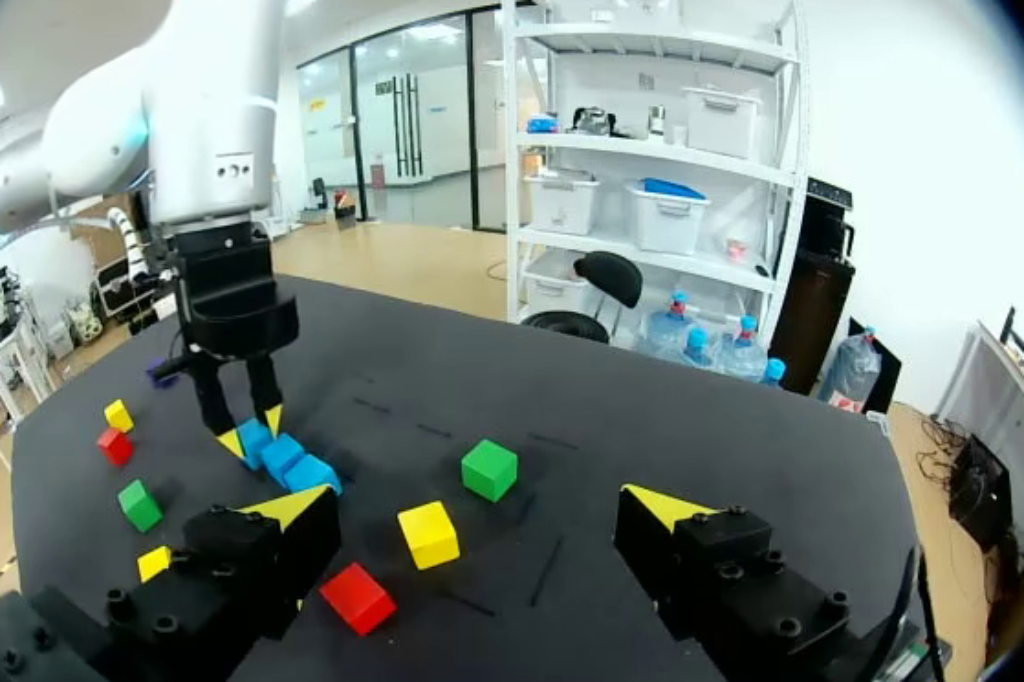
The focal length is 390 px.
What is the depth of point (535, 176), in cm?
142.6
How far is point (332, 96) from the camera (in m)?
3.331
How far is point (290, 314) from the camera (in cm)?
21.7
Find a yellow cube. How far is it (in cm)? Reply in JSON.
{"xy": [429, 532], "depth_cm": 22.0}
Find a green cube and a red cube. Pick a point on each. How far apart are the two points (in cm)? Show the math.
Green cube: pixel (490, 464), depth ≈ 26.9 cm
Red cube: pixel (352, 593), depth ≈ 18.1 cm
Offset across the image ≈ 9.7 cm
Depth offset = 26.9 − 18.1 = 8.8 cm
Total distance = √(offset across the image² + depth offset²) = √(9.7² + 8.8²) = 13.1 cm
